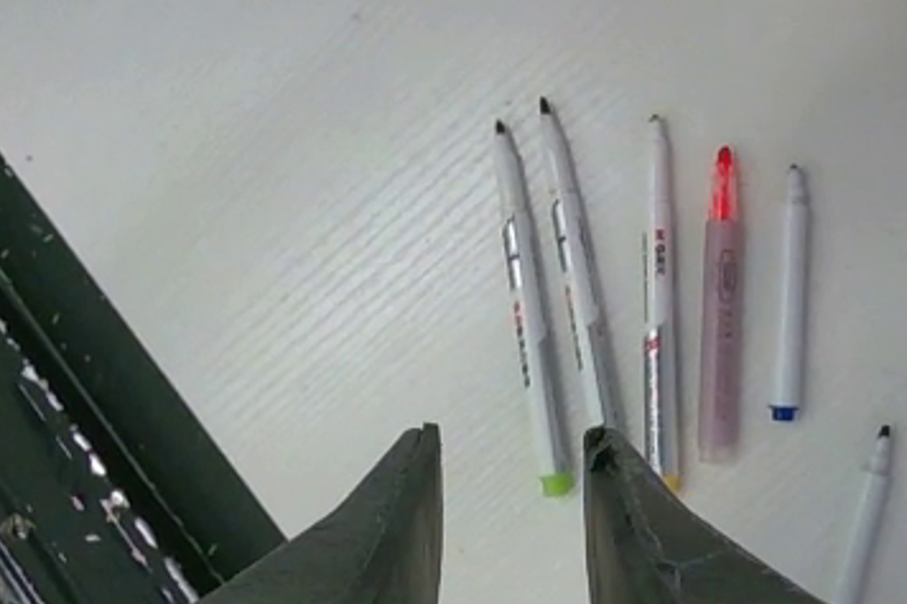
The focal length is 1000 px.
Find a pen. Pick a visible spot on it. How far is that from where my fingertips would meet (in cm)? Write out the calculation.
Where the fingertips would meet: at (512, 444), depth ≈ 14.9 cm
Pen: at (510, 177), depth ≈ 35.2 cm
Ahead = object depth - fingertip depth = 35.2 - 14.9 = 20.3 cm
Right of the fingertips ≈ -0.3 cm
Down from the fingertips ≈ -7.2 cm
Distance = √(ahead² + right² + down²) = √(20.3² + (-0.3)² + (-7.2)²) = 21.5 cm
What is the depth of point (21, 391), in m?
0.408
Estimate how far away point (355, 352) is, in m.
0.371
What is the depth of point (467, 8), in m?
0.362
